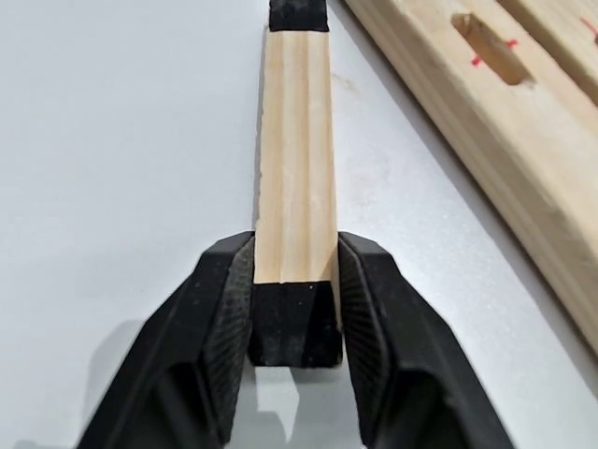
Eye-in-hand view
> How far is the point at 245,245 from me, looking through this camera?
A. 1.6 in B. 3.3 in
B.
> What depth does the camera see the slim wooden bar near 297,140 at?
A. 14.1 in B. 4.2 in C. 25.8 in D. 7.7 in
B.
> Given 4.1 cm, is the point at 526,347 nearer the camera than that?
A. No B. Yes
A.
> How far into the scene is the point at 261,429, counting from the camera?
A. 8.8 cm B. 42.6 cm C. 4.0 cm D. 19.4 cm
A.
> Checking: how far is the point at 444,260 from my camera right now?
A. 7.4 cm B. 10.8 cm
B.
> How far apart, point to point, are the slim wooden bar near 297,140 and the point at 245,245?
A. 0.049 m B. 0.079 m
A.
